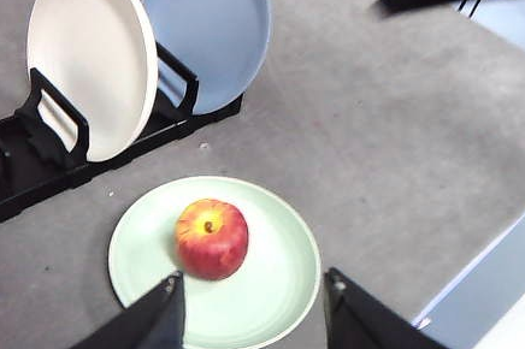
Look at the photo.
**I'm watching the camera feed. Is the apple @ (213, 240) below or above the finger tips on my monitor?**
Above

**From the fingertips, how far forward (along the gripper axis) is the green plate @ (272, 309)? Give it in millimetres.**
332

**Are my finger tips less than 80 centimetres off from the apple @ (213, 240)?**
Yes

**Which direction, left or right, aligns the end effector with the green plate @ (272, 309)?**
right

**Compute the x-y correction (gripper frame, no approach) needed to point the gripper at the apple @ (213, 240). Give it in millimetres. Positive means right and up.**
-38, -151

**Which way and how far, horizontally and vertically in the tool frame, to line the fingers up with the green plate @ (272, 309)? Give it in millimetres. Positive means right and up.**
15, -225

